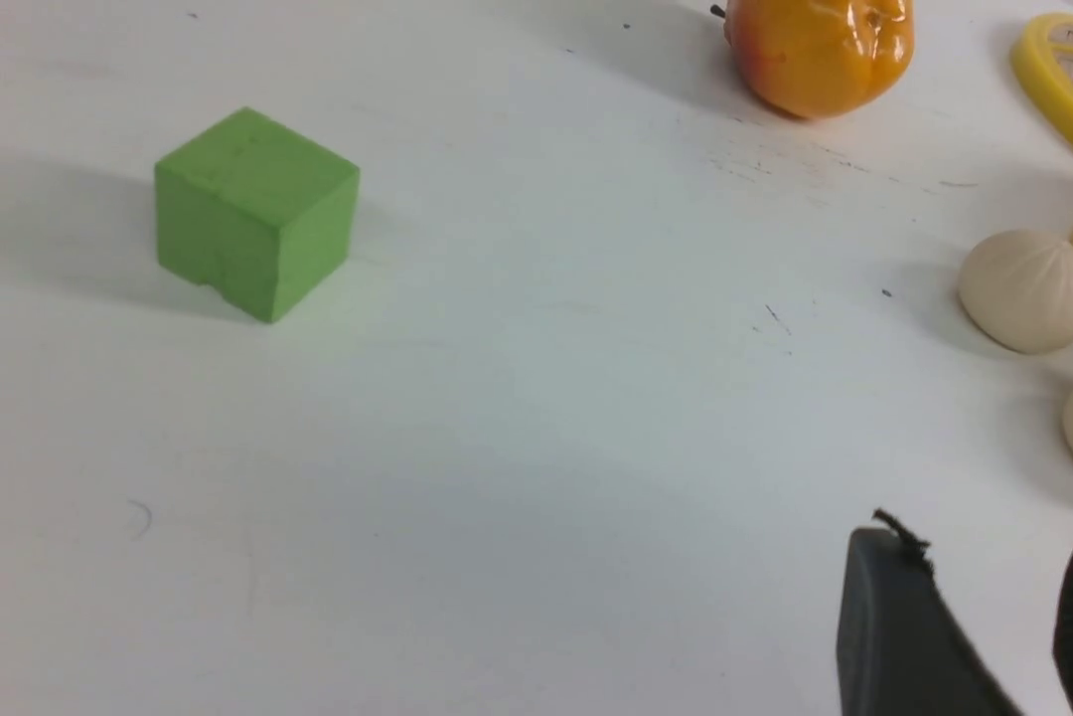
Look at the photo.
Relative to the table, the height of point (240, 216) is 32 mm.
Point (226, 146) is 35 mm above the table.
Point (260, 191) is 35 mm above the table.
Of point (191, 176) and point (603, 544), point (603, 544) is lower.
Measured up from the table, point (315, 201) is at 34 mm.
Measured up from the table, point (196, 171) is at 35 mm.
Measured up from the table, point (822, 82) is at 30 mm.
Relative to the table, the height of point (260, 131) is 35 mm.
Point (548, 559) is 0 mm above the table.
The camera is 190 mm above the table.
